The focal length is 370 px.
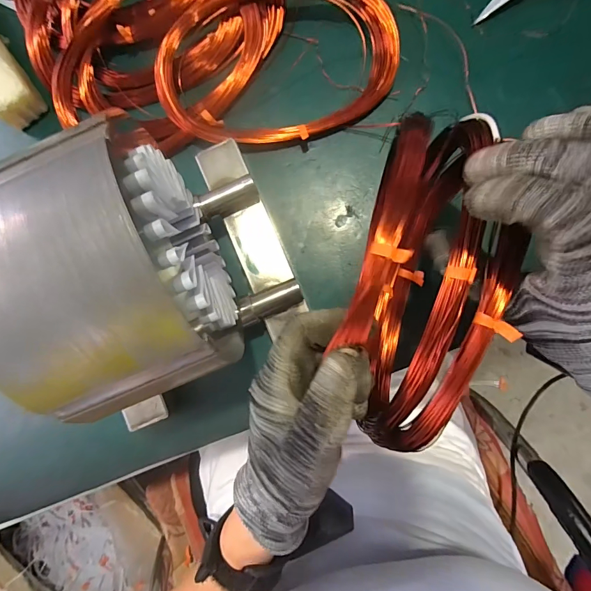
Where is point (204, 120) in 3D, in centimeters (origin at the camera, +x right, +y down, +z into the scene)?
(-8.4, -16.0, 33.1)

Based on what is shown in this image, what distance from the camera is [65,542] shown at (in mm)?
798

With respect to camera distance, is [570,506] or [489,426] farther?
[489,426]

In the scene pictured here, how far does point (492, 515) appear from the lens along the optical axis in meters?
0.377

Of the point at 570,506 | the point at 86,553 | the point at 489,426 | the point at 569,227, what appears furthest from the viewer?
the point at 86,553

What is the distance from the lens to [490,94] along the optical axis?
0.316 m

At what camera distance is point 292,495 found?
19.1cm

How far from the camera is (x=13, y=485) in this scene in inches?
12.86

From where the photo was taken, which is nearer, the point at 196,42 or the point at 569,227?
the point at 569,227

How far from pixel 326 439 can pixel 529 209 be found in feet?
0.438

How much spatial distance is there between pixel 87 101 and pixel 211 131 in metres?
0.118

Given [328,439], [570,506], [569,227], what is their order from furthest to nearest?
1. [570,506]
2. [328,439]
3. [569,227]

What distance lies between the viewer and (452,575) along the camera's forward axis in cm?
22.5

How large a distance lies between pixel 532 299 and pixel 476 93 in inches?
8.58

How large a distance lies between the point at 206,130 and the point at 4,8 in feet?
0.898

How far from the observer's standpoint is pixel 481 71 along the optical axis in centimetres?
31.7

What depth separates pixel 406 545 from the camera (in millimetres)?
283

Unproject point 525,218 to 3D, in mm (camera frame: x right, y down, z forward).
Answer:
(91, -31, 149)

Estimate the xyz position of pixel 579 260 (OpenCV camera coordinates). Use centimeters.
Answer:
(11.1, -1.4, 14.9)

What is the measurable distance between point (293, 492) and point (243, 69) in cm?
34.1

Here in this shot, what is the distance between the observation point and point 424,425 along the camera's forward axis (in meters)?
0.203

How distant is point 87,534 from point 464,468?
828 mm

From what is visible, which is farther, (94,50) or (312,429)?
(94,50)
